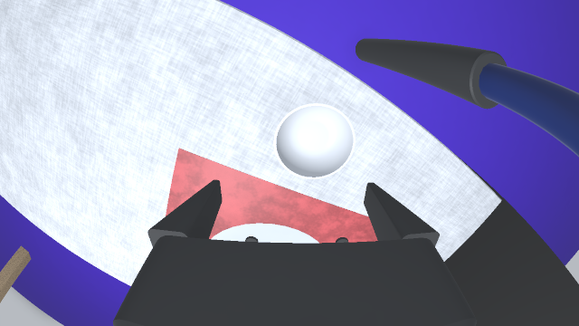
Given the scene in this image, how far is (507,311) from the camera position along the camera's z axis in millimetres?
363

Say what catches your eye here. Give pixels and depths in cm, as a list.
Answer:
- bowl (314, 141): 34.4 cm

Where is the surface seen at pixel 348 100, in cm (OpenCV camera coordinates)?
(7.8, -8.1, 32.2)

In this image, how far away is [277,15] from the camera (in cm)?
80.6

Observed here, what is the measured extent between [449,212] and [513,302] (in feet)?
1.019

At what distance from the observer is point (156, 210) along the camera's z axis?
401 millimetres

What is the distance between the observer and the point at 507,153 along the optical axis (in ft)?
3.518

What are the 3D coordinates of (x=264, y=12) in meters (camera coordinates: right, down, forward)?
(-0.089, -0.536, 0.799)

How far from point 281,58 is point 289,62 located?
11 millimetres

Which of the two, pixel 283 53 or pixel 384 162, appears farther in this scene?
pixel 384 162

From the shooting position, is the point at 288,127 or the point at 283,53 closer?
the point at 283,53

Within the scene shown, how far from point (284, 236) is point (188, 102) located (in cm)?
25.7

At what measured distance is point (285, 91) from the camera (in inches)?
12.40

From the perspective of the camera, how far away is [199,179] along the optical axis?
37.3 cm

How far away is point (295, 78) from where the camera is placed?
0.308 metres

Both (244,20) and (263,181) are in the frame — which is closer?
(244,20)

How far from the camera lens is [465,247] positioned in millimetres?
571

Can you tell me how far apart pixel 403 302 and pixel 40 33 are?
1.811 ft
